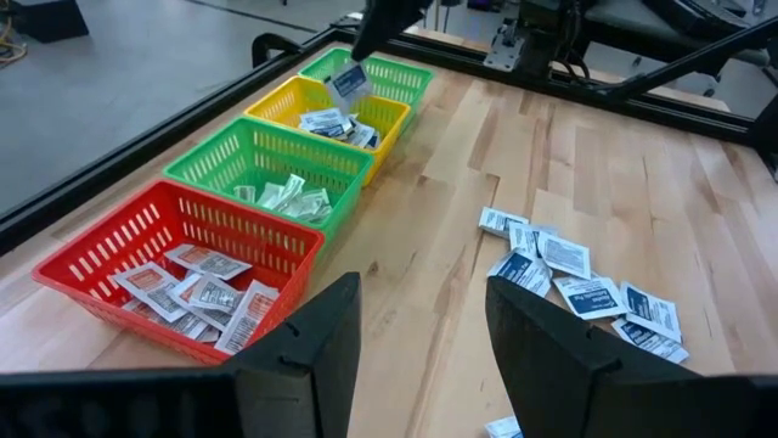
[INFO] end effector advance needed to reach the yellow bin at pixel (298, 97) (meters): 0.41
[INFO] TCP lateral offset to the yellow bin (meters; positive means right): -0.13
